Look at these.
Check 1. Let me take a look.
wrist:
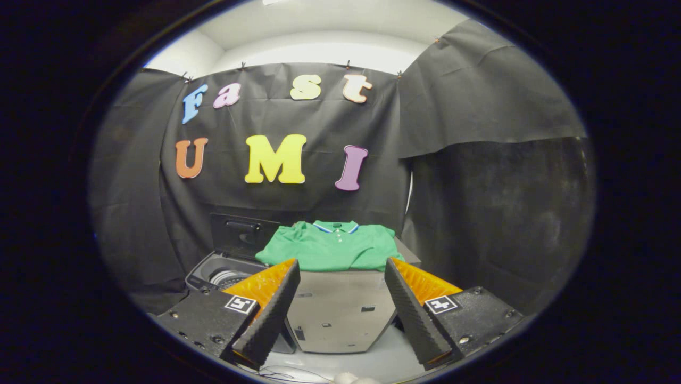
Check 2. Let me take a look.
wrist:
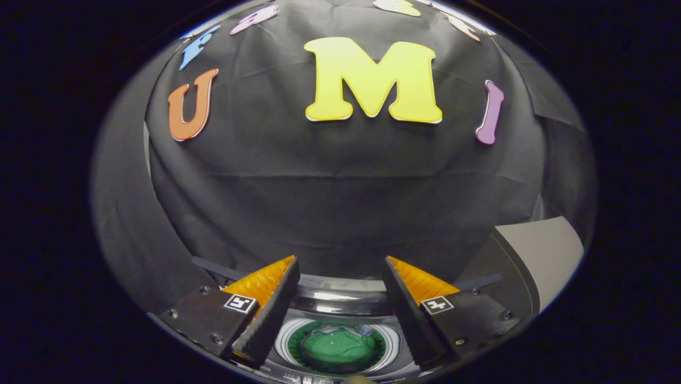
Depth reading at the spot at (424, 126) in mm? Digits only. 409
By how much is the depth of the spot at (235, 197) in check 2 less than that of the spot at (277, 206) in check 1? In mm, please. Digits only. 426
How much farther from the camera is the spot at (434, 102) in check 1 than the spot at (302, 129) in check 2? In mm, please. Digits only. 194
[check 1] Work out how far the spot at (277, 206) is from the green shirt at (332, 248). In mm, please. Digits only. 632
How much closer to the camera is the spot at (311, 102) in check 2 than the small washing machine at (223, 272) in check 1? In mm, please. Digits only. 197
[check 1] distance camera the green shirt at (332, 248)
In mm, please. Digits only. 448
